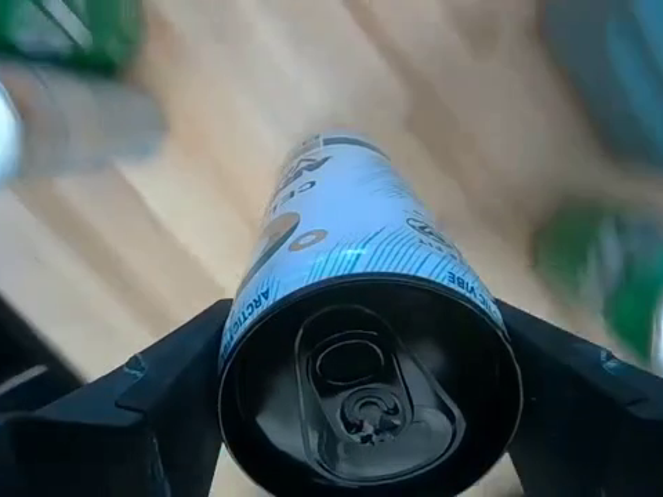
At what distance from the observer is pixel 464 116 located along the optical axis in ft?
0.895

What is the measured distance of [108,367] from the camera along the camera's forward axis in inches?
13.35

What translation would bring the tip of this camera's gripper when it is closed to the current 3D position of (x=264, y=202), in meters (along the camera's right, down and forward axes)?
(-0.053, -0.049, 0.187)

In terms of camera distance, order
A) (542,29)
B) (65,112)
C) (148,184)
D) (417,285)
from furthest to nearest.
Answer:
(148,184) > (542,29) > (65,112) > (417,285)

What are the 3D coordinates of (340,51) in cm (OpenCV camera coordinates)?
(0.5, -11.8, 26.8)

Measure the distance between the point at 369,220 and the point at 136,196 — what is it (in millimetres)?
255

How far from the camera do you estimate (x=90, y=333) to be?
13.07 inches

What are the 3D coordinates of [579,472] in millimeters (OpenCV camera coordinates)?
(38, 35, 69)

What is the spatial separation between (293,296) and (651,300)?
17.0cm

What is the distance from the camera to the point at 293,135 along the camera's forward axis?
284mm

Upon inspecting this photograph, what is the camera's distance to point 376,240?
0.261ft

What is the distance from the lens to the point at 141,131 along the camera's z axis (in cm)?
25.8

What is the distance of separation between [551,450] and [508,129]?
0.771 ft

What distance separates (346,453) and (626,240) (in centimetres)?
18.6

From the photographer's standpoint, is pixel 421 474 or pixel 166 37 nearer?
pixel 421 474

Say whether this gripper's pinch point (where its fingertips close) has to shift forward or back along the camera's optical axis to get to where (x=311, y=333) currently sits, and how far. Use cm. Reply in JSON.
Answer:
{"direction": "back", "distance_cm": 3.0}

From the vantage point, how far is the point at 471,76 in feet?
0.875

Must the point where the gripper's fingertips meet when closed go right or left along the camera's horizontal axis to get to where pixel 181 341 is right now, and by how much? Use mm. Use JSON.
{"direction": "left", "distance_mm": 36}

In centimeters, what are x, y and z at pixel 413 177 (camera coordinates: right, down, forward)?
(5.2, -4.5, 28.5)

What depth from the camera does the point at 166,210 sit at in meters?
0.302

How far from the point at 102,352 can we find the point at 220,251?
127 mm

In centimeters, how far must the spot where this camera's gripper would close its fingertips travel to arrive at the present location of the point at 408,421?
3.0

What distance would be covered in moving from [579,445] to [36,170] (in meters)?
0.206

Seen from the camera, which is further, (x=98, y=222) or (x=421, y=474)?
(x=98, y=222)

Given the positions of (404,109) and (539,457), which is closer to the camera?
(539,457)

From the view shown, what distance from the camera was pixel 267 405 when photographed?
0.081 meters

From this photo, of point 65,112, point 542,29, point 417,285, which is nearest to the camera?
point 417,285
